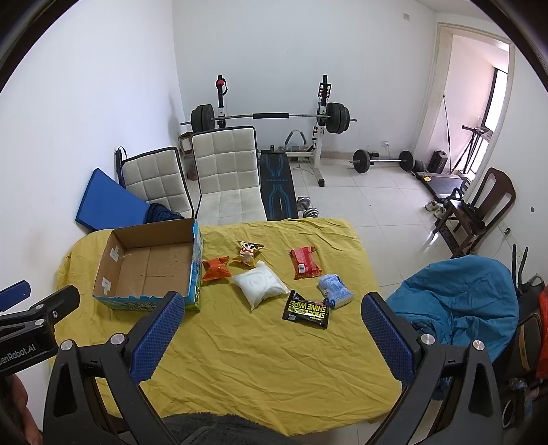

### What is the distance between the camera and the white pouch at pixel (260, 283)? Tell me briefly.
It's 53.1 cm away.

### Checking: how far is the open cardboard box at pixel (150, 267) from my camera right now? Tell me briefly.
The depth is 59.1 cm.

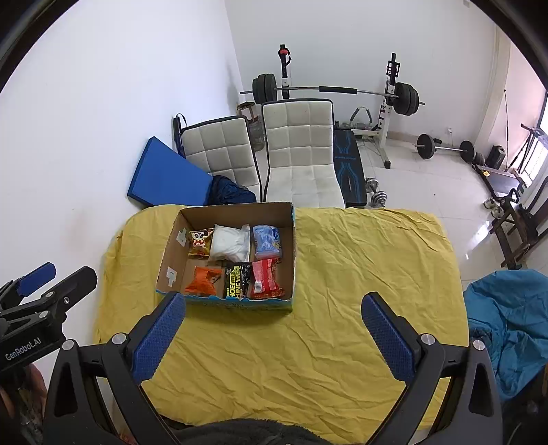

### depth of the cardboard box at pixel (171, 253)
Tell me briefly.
That's 51.6 cm.

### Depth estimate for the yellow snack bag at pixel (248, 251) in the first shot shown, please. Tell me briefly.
I'd estimate 61.3 cm.

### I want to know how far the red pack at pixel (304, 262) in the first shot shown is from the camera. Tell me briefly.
Its depth is about 60.5 cm.

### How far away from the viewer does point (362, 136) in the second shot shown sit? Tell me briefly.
Its depth is about 207.9 cm.

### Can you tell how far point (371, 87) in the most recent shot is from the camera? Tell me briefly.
Looks like 162.5 cm.

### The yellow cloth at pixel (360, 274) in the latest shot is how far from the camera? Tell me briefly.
Somewhere near 50.7 cm.

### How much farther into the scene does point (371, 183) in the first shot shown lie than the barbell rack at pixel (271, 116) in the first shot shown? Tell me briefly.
Around 40.1 cm deeper.

